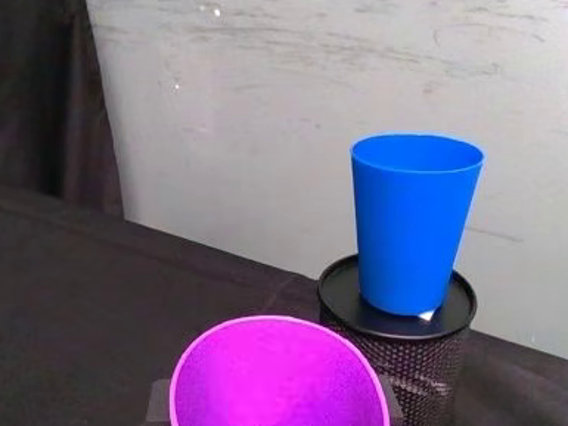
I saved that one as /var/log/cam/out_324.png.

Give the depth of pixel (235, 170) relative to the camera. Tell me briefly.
Pixel (235, 170) is at a depth of 0.884 m.

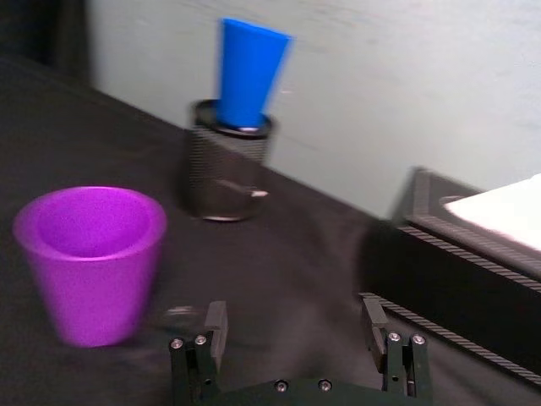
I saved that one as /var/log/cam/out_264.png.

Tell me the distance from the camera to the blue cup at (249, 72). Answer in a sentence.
Seen from the camera, the blue cup at (249, 72) lies at a depth of 0.275 m.

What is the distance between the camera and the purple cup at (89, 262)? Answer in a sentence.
From where the picture was taken, the purple cup at (89, 262) is about 0.147 m away.

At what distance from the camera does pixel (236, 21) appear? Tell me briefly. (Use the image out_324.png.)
The z-distance from the camera to pixel (236, 21) is 0.784 m.

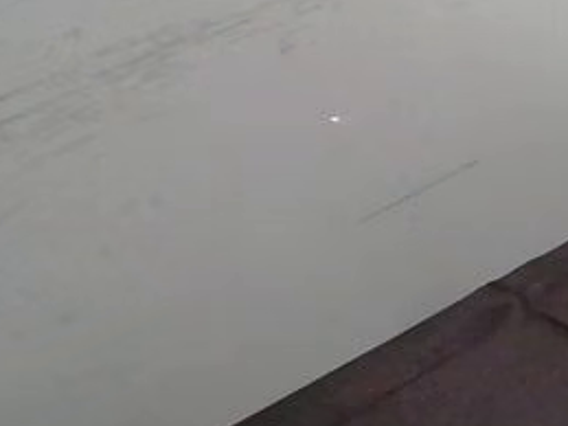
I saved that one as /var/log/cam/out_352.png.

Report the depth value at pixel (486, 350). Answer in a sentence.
The distance from the camera to pixel (486, 350) comes out to 0.410 m.

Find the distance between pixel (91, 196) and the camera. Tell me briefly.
The z-distance from the camera to pixel (91, 196) is 0.668 m.

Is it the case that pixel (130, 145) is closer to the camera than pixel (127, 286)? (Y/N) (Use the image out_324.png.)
N.

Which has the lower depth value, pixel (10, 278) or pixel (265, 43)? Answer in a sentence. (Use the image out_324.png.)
Of pixel (10, 278) and pixel (265, 43), the shallower in depth is pixel (10, 278).

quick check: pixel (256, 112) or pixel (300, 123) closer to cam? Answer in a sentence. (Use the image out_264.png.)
Measured from the camera, the closer of pixel (256, 112) and pixel (300, 123) is pixel (256, 112).

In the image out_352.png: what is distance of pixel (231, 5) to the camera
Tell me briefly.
The camera is separated from pixel (231, 5) by 0.658 m.

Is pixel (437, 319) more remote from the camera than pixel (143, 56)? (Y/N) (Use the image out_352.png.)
N.

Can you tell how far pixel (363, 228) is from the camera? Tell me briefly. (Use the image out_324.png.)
Measured from the camera, pixel (363, 228) is 0.298 m away.

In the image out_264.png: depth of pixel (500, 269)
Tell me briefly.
Along the camera's viewing axis, pixel (500, 269) is 0.235 m out.

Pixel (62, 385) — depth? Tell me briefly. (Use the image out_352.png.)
Pixel (62, 385) appears at a camera distance of 0.702 m.

